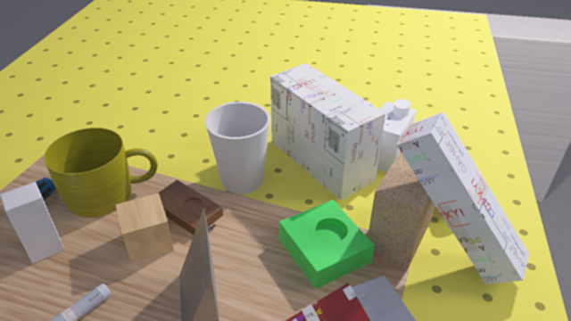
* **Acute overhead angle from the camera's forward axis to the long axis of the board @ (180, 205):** 51°
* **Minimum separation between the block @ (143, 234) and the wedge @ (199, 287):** 3.9 cm
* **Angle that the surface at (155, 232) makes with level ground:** 90°
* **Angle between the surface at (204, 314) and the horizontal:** 90°
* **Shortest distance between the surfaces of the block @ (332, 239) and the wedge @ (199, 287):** 8.9 cm
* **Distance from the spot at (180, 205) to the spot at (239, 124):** 13.7 cm
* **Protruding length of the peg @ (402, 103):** 1.5 cm
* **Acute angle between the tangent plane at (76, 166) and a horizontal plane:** 85°
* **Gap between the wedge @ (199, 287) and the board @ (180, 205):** 5.4 cm
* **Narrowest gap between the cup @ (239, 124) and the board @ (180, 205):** 3.6 cm
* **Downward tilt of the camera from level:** 40°
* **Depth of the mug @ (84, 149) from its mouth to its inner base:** 7.6 cm
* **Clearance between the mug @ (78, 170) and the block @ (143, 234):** 4.0 cm
